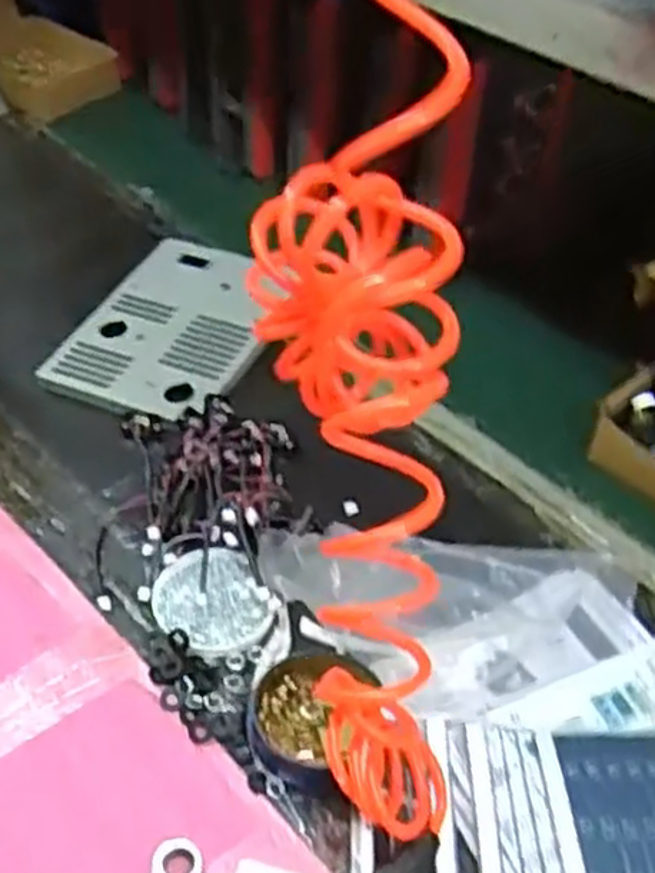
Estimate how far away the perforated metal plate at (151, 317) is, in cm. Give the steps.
Edges: (251, 260), (105, 408)
True size ≈ 21.7 cm
Apparent size = √((251 - 105)² + (408 - 260)²) = 208 px
Focal length ≈ 950 px
Distance = focal length × true size / apparent size = 950 × 21.7 / 208 = 99.1 cm
